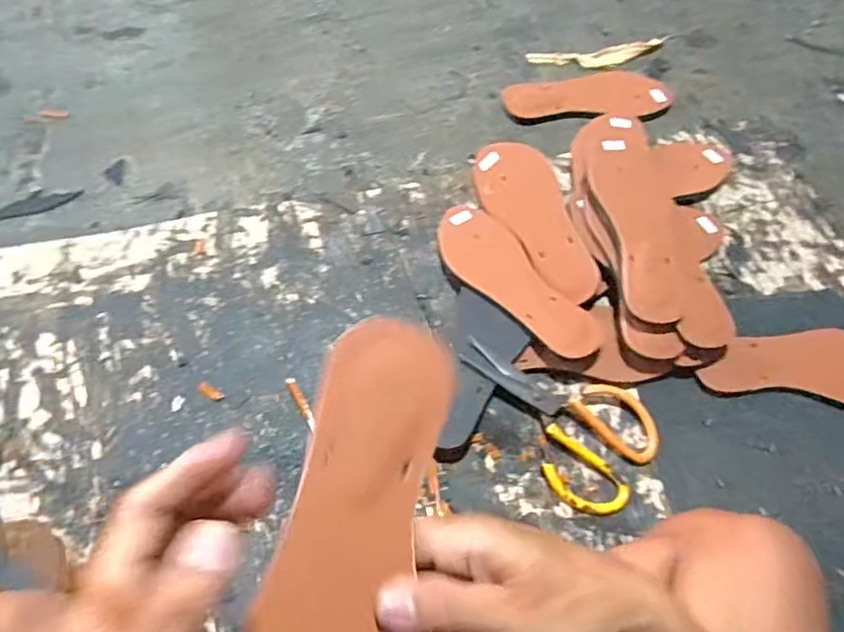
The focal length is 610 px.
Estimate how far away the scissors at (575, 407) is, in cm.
64.8
